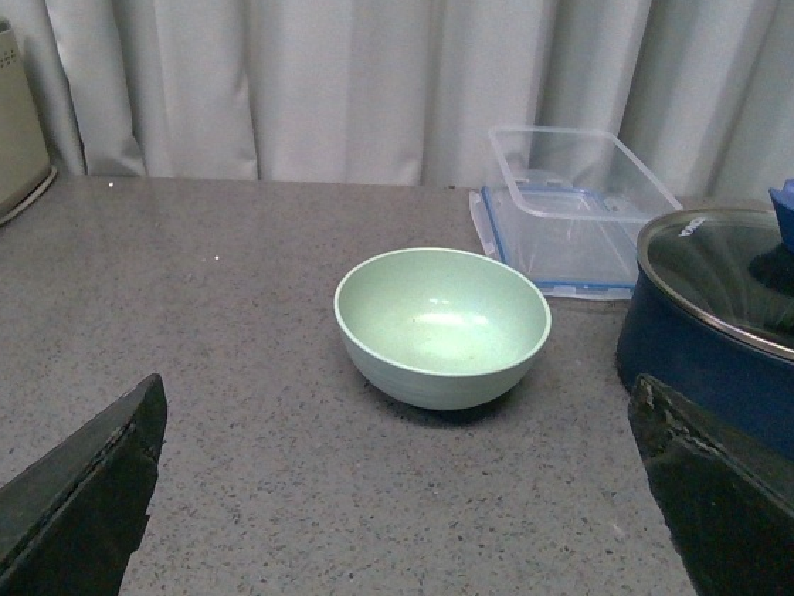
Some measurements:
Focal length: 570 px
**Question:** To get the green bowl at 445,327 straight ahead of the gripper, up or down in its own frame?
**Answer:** down

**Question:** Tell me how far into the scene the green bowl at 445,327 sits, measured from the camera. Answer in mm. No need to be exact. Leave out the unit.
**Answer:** 415

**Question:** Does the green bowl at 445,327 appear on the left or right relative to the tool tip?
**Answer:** right

